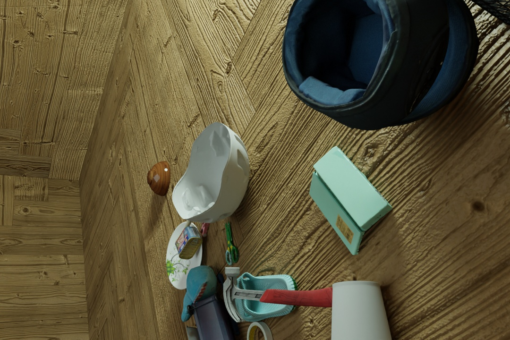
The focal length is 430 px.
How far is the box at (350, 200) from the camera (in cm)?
85.0
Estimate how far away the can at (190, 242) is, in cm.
142.0
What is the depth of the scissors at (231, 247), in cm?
126.8
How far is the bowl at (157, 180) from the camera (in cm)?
180.8
